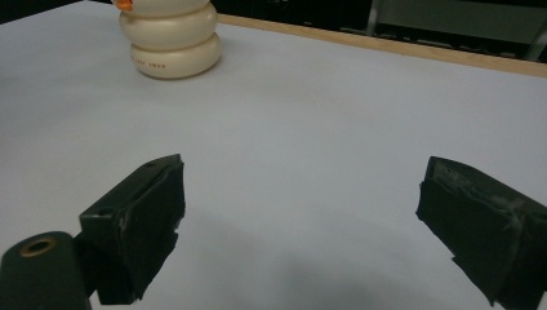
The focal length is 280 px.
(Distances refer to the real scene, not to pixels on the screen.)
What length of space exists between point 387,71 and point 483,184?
0.277 meters

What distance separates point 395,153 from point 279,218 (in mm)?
109

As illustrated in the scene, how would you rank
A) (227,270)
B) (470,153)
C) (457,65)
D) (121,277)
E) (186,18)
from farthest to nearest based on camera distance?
(457,65)
(186,18)
(470,153)
(227,270)
(121,277)

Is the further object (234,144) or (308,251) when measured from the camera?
(234,144)

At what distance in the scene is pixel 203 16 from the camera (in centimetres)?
28.5

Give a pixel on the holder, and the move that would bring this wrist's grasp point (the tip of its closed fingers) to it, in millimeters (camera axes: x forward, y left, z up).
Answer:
(170,39), offset (164, 110, 120)

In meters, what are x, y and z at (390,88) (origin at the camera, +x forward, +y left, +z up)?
(0.291, -0.122, 0.069)

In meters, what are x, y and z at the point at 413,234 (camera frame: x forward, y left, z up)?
(0.168, -0.085, -0.048)

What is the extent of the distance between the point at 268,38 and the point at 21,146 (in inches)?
12.00

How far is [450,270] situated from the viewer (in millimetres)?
152

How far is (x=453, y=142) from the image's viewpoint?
228mm

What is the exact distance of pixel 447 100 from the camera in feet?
0.896

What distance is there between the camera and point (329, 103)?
0.271m

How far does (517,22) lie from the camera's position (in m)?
1.266

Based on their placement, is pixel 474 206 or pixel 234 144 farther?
pixel 234 144

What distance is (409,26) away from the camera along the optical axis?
1476 millimetres

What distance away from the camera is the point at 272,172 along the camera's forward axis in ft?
0.677

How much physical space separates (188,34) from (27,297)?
0.918ft
